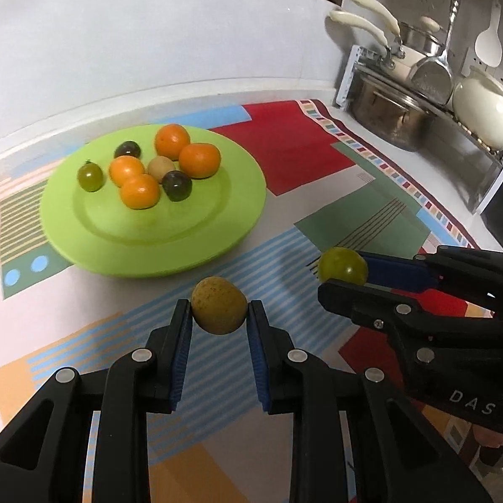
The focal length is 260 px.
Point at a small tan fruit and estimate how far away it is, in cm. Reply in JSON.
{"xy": [218, 305], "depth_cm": 11.1}
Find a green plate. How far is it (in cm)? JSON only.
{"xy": [108, 238], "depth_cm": 19.3}
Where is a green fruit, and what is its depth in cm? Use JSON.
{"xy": [339, 263], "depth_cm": 12.6}
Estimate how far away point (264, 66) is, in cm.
35.2
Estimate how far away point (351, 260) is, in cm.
12.5
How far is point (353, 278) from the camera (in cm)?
12.3
